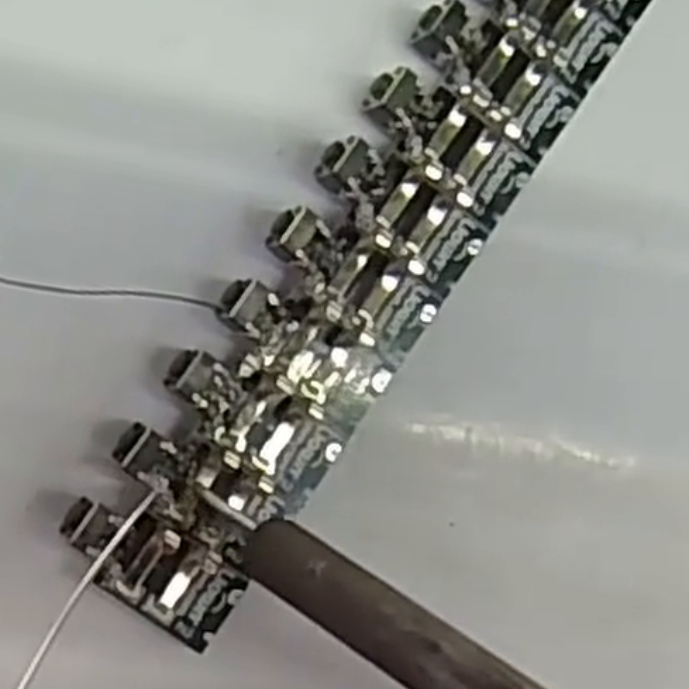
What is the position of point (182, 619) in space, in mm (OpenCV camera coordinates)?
(-20, 34, 138)

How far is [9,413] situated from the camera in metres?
0.139

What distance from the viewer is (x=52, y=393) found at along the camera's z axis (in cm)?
14.0

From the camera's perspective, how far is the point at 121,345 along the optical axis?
0.141 metres

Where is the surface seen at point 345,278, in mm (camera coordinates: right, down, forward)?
(0, -8, 146)

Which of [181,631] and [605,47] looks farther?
[605,47]

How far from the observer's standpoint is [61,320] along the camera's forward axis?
0.459 ft

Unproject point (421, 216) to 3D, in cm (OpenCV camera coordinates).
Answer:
(1.0, -1.7, 15.0)

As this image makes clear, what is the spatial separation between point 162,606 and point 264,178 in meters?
0.056

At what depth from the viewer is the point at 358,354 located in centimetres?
14.7

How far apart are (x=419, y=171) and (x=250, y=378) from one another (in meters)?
0.035

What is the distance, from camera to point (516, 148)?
15.4 centimetres

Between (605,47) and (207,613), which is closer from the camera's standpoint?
(207,613)

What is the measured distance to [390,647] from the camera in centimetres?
11.7

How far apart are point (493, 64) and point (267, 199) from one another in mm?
35

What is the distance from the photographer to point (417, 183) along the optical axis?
0.491 feet

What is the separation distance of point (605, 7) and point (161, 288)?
0.071 meters

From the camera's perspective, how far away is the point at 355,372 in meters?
0.146

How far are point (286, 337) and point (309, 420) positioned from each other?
0.011 meters
